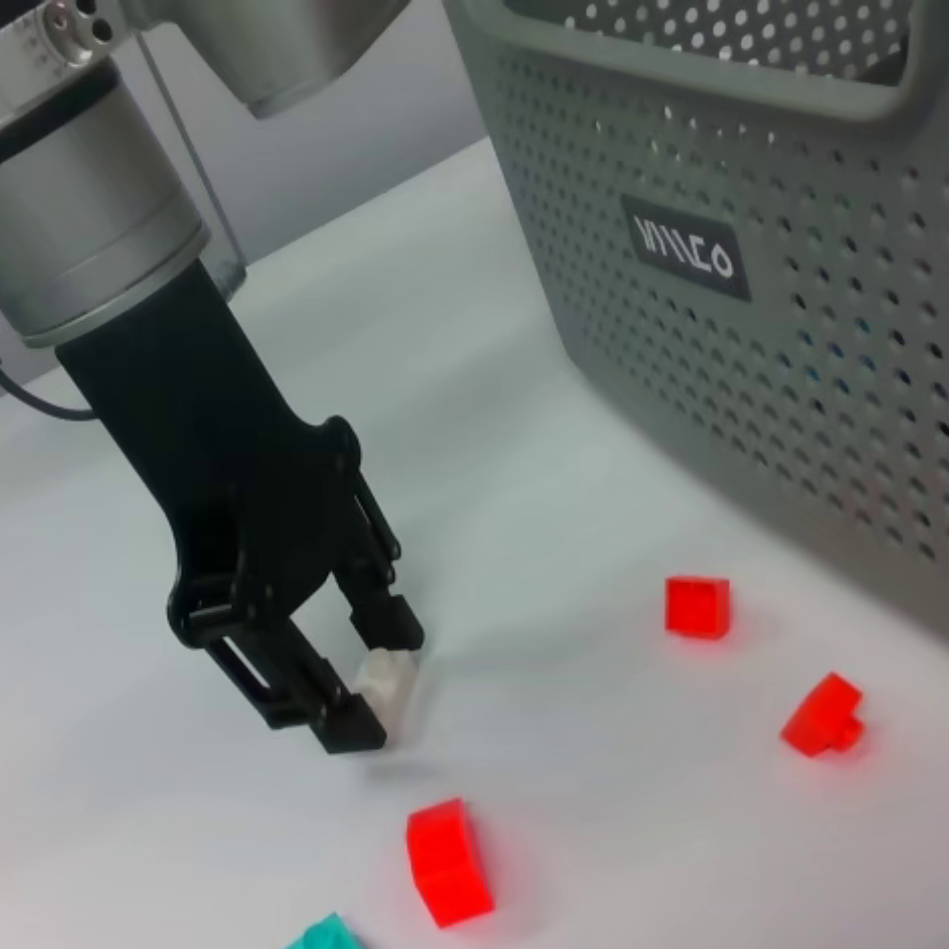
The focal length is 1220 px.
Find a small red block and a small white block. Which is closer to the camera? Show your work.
Small red block: at (827, 724), depth ≈ 30.7 cm
Small white block: at (387, 675), depth ≈ 39.0 cm
Compare the depths: 30.7 < 39.0
Closer: small red block
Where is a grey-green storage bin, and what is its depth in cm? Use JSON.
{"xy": [740, 210], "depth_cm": 29.2}
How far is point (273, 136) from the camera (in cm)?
76.9
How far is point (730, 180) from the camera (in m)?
0.29
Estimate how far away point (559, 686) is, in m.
0.37
